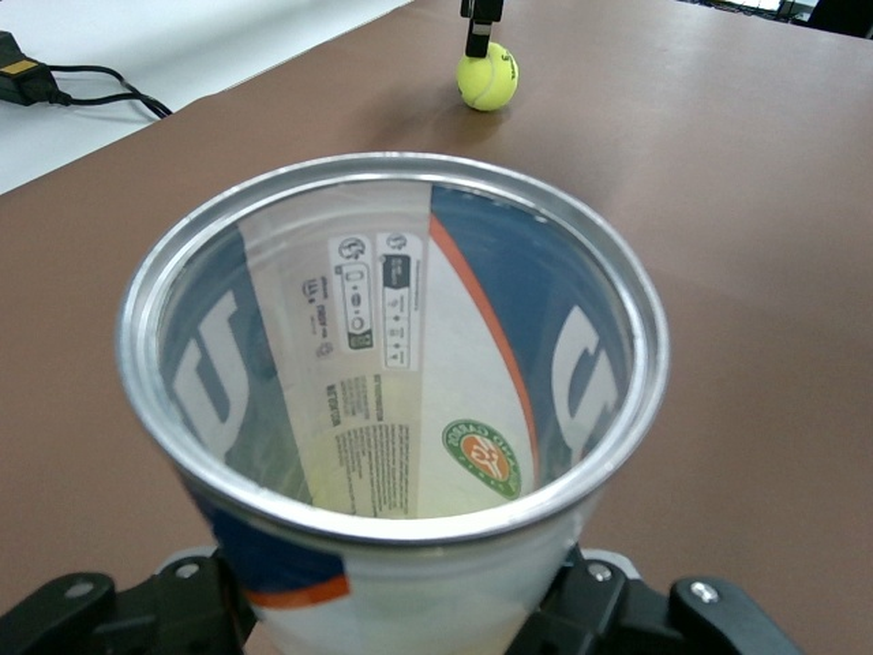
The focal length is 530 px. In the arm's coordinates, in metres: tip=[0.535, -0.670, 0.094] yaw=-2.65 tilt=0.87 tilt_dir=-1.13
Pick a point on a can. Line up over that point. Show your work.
Can: pixel (392, 358)
Where the gripper would land: (407, 632)
Gap right in the picture ≈ -0.006 m
Gap up in the picture ≈ 0.043 m
Picture right, in the arm's axes = (cos(yaw), sin(yaw)) = (cos(-2.65), sin(-2.65)) = (-0.882, -0.472)
Picture up, in the arm's axes = (-sin(yaw), cos(yaw)) = (0.472, -0.882)
Move = gap right · picture right + gap up · picture up = -0.006 · (-0.882, -0.472) + 0.043 · (0.472, -0.882) = (0.026, -0.035) m
Goal = tip + move = (0.535, -0.670) + (0.026, -0.035) = (0.561, -0.705) m
Distance to move = √(0.026² + (-0.035)²) = 0.044 m
Lined up before moving (within 0.02 m)? 0.044 ≥ 0.02, so no
